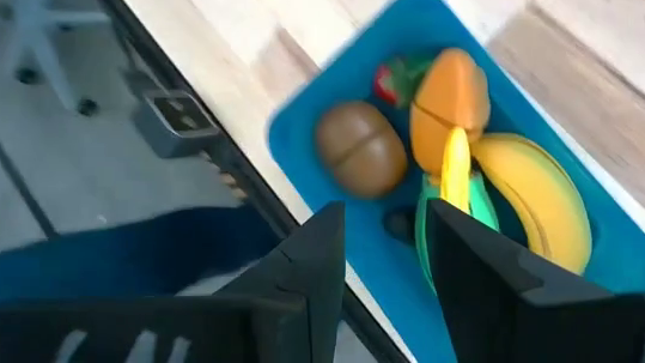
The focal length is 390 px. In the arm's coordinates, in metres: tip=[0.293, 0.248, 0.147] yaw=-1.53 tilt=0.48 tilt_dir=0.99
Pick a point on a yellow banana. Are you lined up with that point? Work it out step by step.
Yellow banana: at (543, 201)
Spot straight below the gripper: (451, 167)
Offset right in the picture ~ 0.047 m
Offset up in the picture ~ -0.020 m
Picture right, in the arm's axes = (cos(yaw), sin(yaw)) = (cos(-1.53), sin(-1.53)) = (0.041, -0.999)
Picture up, in the arm's axes = (-sin(yaw), cos(yaw)) = (0.999, 0.041)
Move = offset right * picture right + offset up * picture up = 0.047 * (0.041, -0.999) + (-0.020) * (0.999, 0.041) = (-0.018, -0.048) m
Goal = tip + move = (0.293, 0.248) + (-0.018, -0.048) = (0.275, 0.200) m
Distance to move = sqrt((-0.018)**2 + (-0.048)**2) = 0.051 m
Lined up (within 0.02 m)? 0.051 >= 0.02, so no
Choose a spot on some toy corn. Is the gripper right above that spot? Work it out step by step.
Toy corn: at (454, 165)
Spot straight below the gripper: (451, 167)
Offset right in the picture ~ 0.002 m
Offset up in the picture ~ 0.001 m
Picture right, in the arm's axes = (cos(yaw), sin(yaw)) = (cos(-1.53), sin(-1.53)) = (0.041, -0.999)
Picture up, in the arm's axes = (-sin(yaw), cos(yaw)) = (0.999, 0.041)
Move = offset right * picture right + offset up * picture up = 0.002 * (0.041, -0.999) + 0.001 * (0.999, 0.041) = (0.001, -0.002) m
Goal = tip + move = (0.293, 0.248) + (0.001, -0.002) = (0.294, 0.246) m
Distance to move = sqrt(0.001**2 + (-0.002)**2) = 0.002 m
Lined up (within 0.02 m)? 0.002 < 0.02, so yes
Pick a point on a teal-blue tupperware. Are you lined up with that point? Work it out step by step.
Teal-blue tupperware: at (322, 112)
Spot straight below the gripper: (451, 167)
Offset right in the picture ~ -0.078 m
Offset up in the picture ~ 0.029 m
Picture right, in the arm's axes = (cos(yaw), sin(yaw)) = (cos(-1.53), sin(-1.53)) = (0.041, -0.999)
Picture up, in the arm's axes = (-sin(yaw), cos(yaw)) = (0.999, 0.041)
Move = offset right * picture right + offset up * picture up = -0.078 * (0.041, -0.999) + 0.029 * (0.999, 0.041) = (0.026, 0.079) m
Goal = tip + move = (0.293, 0.248) + (0.026, 0.079) = (0.319, 0.327) m
Distance to move = sqrt(0.026**2 + 0.079**2) = 0.083 m
Lined up (within 0.02 m)? 0.083 >= 0.02, so no
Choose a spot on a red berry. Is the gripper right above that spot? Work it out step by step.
Red berry: at (384, 82)
Spot straight below the gripper: (451, 167)
Offset right in the picture ~ -0.041 m
Offset up in the picture ~ 0.047 m
Picture right, in the arm's axes = (cos(yaw), sin(yaw)) = (cos(-1.53), sin(-1.53)) = (0.041, -0.999)
Picture up, in the arm's axes = (-sin(yaw), cos(yaw)) = (0.999, 0.041)
Move = offset right * picture right + offset up * picture up = -0.041 * (0.041, -0.999) + 0.047 * (0.999, 0.041) = (0.045, 0.043) m
Goal = tip + move = (0.293, 0.248) + (0.045, 0.043) = (0.338, 0.291) m
Distance to move = sqrt(0.045**2 + 0.043**2) = 0.062 m
Lined up (within 0.02 m)? 0.062 >= 0.02, so no
